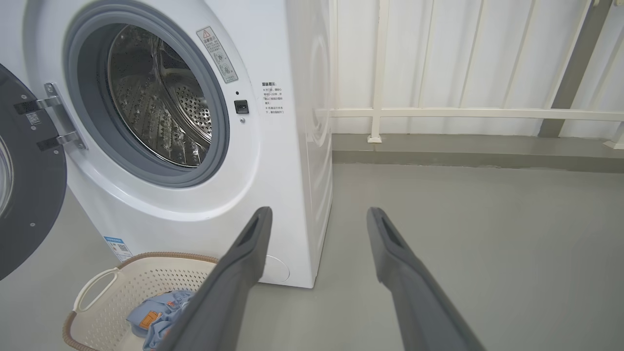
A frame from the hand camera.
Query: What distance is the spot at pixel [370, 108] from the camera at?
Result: The depth is 111.6 centimeters.
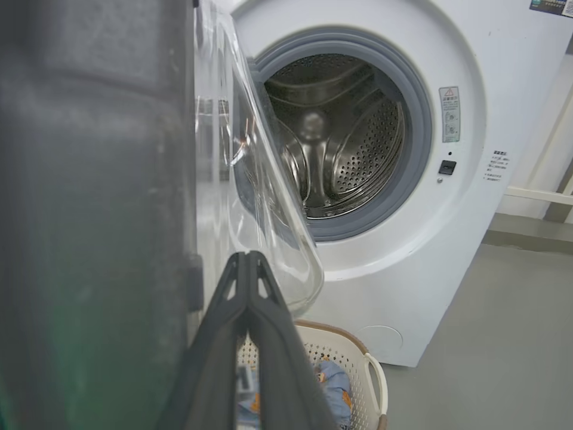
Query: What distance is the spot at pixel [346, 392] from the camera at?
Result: The depth is 50.8 centimeters.
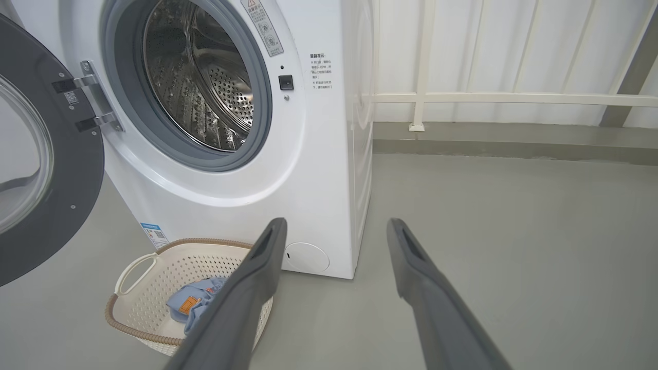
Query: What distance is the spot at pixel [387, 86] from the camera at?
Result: The depth is 111.1 centimeters.
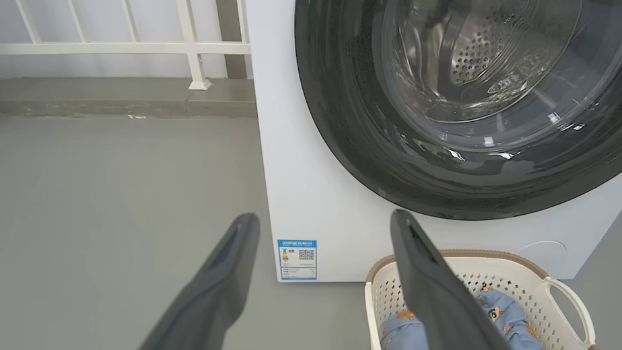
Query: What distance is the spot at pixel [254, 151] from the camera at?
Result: The depth is 102.3 centimeters.
